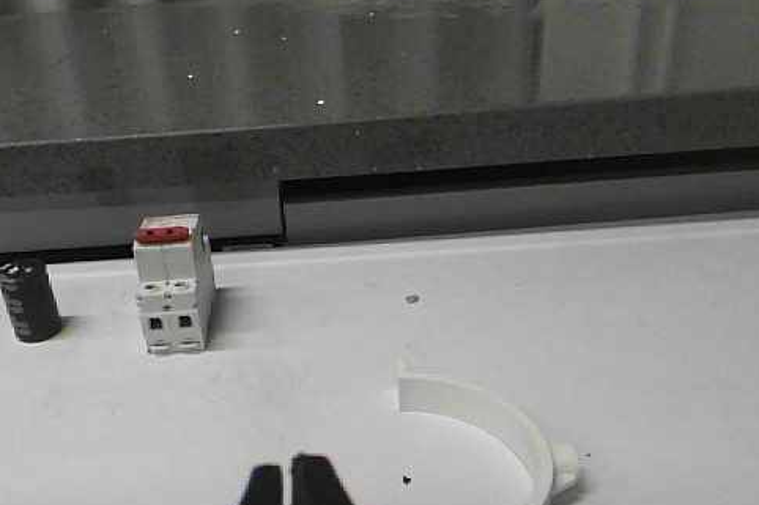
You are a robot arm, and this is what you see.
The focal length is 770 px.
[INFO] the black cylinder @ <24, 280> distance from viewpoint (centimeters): 47.5
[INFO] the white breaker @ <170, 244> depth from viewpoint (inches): 17.7
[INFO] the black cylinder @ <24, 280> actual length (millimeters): 51
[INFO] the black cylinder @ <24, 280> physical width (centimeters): 2.8
